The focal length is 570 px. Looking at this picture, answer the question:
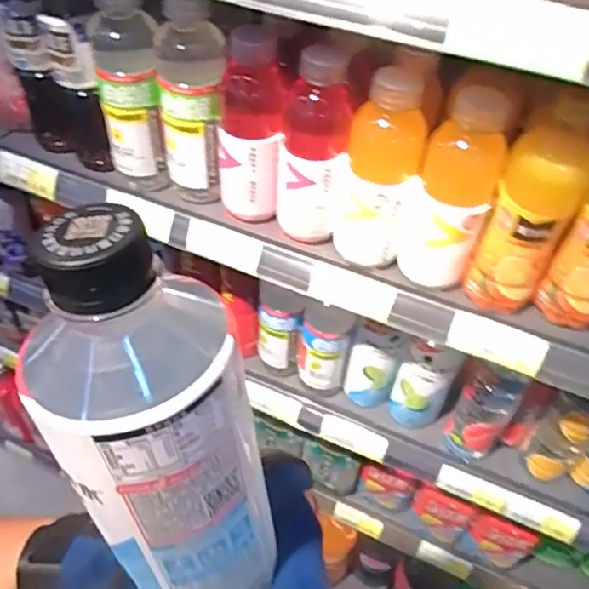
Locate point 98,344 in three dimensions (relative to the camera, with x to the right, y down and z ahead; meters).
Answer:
(-0.053, 0.014, 0.156)

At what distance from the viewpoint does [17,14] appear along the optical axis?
563 millimetres

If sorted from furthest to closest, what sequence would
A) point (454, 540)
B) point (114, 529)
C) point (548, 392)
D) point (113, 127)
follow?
1. point (454, 540)
2. point (548, 392)
3. point (113, 127)
4. point (114, 529)

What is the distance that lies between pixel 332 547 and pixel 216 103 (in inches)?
35.10

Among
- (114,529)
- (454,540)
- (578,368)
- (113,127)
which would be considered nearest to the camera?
(114,529)

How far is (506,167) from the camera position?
1.498 feet

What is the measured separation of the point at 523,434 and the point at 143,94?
60.3cm

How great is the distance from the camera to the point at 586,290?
0.49 metres

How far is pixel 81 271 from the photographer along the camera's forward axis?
0.14 metres

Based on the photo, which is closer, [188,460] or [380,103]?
[188,460]

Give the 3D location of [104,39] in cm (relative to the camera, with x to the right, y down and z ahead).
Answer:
(-17.7, -23.7, 53.2)

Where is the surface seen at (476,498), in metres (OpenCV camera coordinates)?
(0.233, 0.261, 0.735)

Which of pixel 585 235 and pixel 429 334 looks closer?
pixel 585 235

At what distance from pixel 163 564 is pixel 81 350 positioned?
9.7 centimetres

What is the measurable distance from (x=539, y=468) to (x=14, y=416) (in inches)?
46.33

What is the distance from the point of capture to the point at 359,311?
578 mm

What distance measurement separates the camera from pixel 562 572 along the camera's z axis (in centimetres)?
89.2

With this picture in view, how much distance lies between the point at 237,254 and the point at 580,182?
0.33 m

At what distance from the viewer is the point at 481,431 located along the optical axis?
689 mm

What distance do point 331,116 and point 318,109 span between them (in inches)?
0.50

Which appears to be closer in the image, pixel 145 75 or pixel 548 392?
pixel 145 75

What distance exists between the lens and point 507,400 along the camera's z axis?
65.0 centimetres

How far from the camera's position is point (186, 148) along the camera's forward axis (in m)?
0.58
